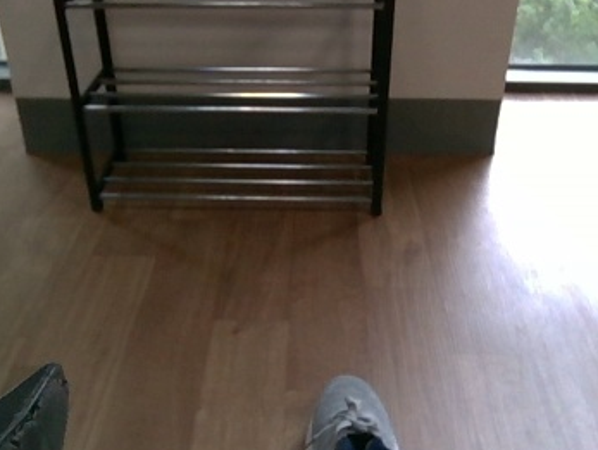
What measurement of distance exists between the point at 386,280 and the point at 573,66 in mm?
921

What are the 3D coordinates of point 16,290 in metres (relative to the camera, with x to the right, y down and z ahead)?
(-0.393, 0.091, 0.948)

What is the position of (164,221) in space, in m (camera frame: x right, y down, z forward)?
(-0.216, -0.005, 1.105)

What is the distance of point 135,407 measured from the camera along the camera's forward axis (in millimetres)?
771

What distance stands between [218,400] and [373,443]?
0.839 feet

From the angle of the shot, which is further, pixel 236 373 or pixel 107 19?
pixel 107 19

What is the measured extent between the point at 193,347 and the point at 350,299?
0.223 meters

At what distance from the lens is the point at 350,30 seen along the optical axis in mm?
1125

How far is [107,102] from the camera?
1.194 m

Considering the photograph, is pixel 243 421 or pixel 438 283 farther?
pixel 438 283

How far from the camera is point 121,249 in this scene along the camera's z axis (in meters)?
1.036

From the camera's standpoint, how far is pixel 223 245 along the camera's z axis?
3.433 feet

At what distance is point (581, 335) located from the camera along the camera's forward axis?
87.3 cm

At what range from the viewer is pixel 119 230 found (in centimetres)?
107.9

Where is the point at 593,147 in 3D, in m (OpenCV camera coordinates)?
(0.577, -0.152, 1.343)

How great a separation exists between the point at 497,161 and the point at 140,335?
75.8cm

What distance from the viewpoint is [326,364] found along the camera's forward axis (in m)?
0.827

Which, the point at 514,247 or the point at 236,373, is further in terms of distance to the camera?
the point at 514,247

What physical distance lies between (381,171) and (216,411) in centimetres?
50.1

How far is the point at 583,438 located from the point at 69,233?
0.779 meters

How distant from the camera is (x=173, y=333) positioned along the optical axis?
0.872m
